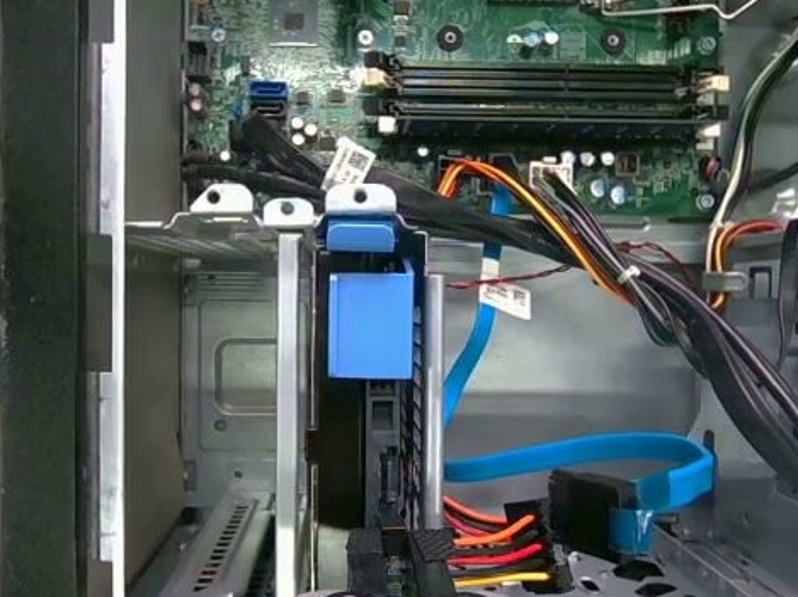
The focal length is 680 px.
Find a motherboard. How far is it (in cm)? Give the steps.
Pixel: (422, 24)
Edge pixels: (188, 35), (721, 54)
Size in the image = √((721 - 188)² + (54 - 35)²) = 533 px
Actual size ≈ 24.5 cm
Distance from the camera = focal length · actual size / size in the image = 680 · 24.5 / 533 = 31.3 cm
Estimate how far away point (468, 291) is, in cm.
32.8
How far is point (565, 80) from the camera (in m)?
0.304
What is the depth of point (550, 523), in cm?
18.4
